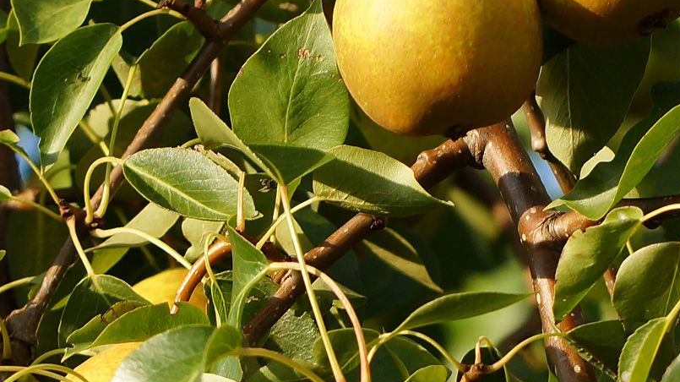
Based on this photo, what's the distance between the tree branch near x=353, y=236 and the brown twig near x=190, y=76 in centimeters? Just the number.
=> 9.8
Is the brown twig near x=190, y=76 in front of the pear near x=435, y=25, as seen from the camera? Write 1 for yes and 0 for no.
=> 0
From the point at x=549, y=220, how far is the thick branch near x=538, y=259 in centimeters? Just the number.
=> 1.5
what depth is the point at x=508, y=172 at
[centimeters] Just the number.
=> 62.5
